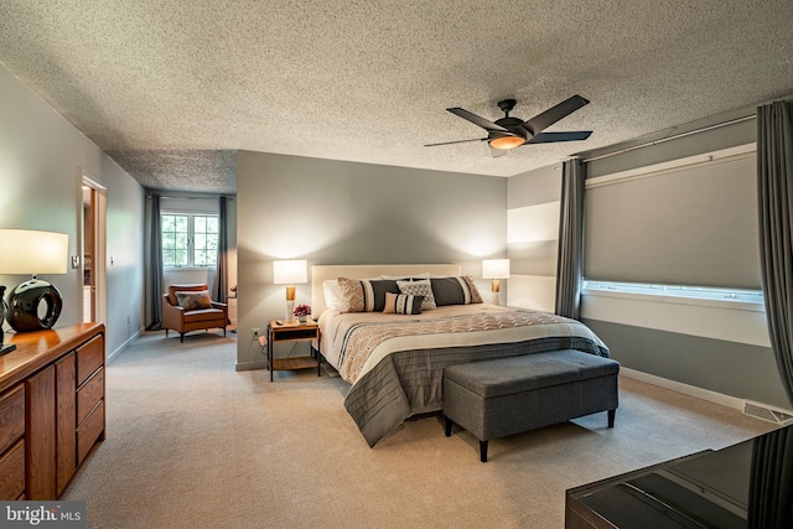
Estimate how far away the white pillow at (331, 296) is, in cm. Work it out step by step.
Endpoints: (329, 279), (335, 310)
Real size: about 36.6 cm
Apparent size = sqrt((335 - 329)^2 + (310 - 279)^2) = 32 px
Focal length: about 390 px
Depth = focal length * real size / apparent size = 390 * 36.6 / 32 = 446.1 cm
